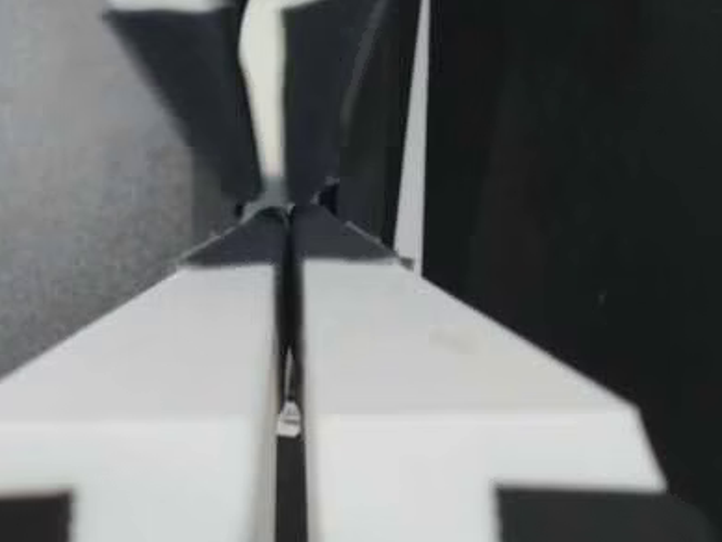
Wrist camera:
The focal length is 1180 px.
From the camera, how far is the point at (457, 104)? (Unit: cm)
About 34.4 cm from the camera.
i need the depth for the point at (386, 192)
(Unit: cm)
Depth: 31.3 cm.
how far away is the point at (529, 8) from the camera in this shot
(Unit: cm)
33.8 cm or so.
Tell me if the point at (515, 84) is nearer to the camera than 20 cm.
Nope.
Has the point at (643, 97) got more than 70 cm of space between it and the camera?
Nope.
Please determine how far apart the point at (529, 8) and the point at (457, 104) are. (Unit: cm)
3.4 cm or so.
